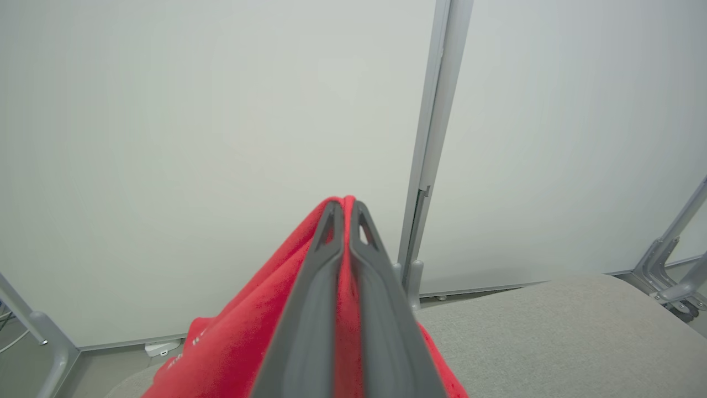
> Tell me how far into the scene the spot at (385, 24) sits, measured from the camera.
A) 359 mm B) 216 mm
A
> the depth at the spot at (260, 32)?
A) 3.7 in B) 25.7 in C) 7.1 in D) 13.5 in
D
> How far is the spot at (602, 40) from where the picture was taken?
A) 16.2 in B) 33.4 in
A
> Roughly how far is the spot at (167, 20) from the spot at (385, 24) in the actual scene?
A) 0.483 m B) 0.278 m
B
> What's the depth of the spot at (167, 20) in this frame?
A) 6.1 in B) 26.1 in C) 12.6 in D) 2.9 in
C
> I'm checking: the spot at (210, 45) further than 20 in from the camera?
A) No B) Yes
A
